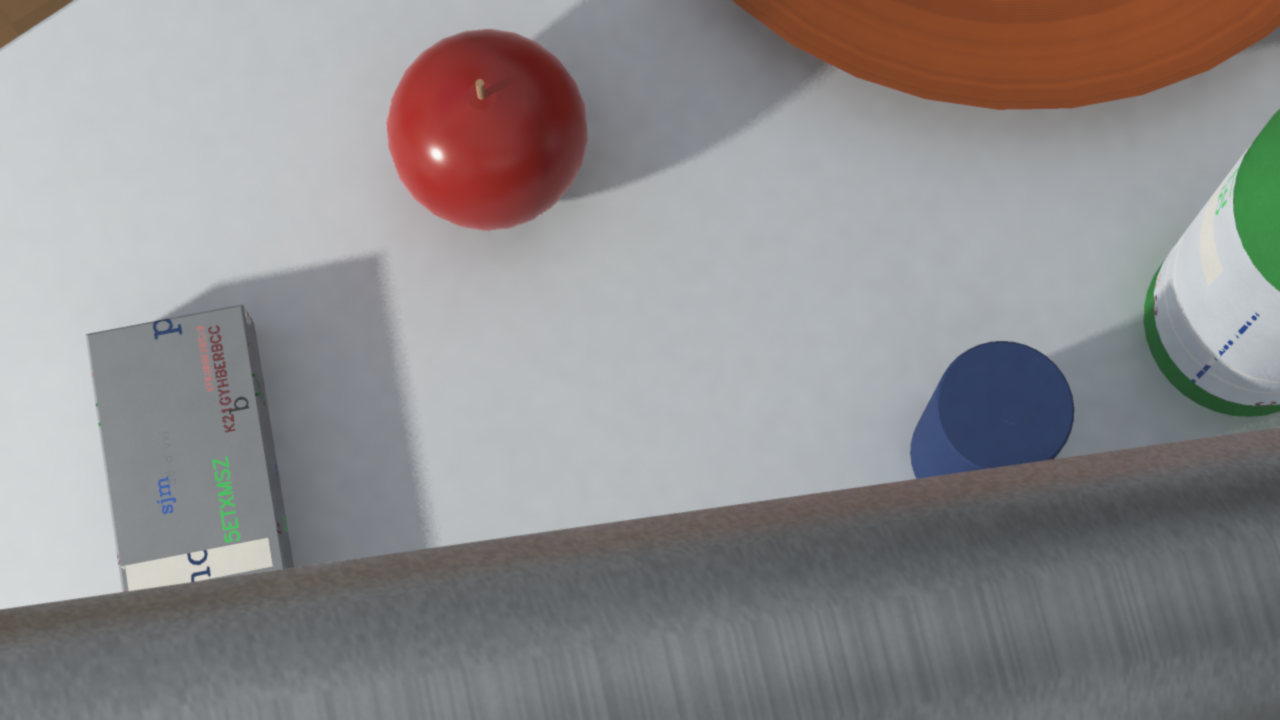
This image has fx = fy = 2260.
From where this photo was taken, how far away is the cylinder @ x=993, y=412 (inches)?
Approximately 25.8 inches.
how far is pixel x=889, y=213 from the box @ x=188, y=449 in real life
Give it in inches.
Approximately 9.3 inches.
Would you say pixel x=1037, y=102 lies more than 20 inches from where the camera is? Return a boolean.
True
